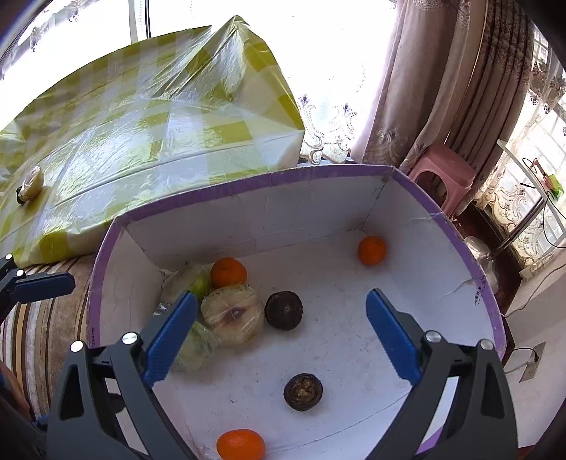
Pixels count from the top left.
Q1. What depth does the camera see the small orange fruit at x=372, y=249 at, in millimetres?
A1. The camera is 256 millimetres from the small orange fruit at x=372, y=249.

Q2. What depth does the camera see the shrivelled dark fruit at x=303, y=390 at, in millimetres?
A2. The camera is 161 millimetres from the shrivelled dark fruit at x=303, y=390.

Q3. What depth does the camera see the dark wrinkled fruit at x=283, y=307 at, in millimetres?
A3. The camera is 210 millimetres from the dark wrinkled fruit at x=283, y=307.

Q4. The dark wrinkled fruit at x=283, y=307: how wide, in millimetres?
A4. It measures about 39 millimetres.

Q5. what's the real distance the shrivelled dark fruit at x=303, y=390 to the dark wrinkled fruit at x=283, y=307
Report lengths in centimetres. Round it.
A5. roughly 9 centimetres

